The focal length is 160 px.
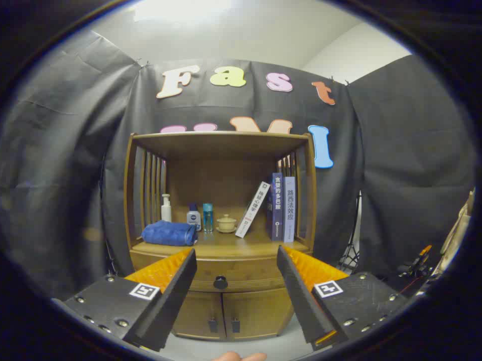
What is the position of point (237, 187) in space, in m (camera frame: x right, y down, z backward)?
(-0.018, 0.042, -0.770)

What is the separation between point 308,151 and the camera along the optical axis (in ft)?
1.61

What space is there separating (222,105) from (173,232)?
833 millimetres

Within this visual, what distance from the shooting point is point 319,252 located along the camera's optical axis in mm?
944

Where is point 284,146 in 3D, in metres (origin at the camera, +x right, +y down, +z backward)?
(0.158, -0.143, -0.576)

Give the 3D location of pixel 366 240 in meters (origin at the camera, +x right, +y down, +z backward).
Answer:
(0.960, 0.501, -0.895)

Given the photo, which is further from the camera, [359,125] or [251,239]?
[359,125]

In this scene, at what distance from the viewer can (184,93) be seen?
85.4 cm

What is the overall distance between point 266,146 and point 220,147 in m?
0.17

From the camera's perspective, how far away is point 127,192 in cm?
37.9

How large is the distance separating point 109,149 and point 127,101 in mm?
379

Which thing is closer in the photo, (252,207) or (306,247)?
(306,247)

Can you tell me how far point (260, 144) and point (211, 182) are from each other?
1.070 ft

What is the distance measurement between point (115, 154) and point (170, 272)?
89.5 cm

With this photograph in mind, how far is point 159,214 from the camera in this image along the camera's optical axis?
0.62m

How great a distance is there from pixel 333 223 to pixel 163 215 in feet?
3.31

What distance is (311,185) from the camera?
45.7cm

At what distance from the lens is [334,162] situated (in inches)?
37.78

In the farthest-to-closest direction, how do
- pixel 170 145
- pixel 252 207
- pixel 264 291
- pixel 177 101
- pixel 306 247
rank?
pixel 177 101 → pixel 252 207 → pixel 170 145 → pixel 306 247 → pixel 264 291

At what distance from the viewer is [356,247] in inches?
39.86

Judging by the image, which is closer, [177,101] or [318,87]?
[177,101]

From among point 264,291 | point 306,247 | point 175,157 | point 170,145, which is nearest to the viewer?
point 264,291

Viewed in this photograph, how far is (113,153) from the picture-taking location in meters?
0.68
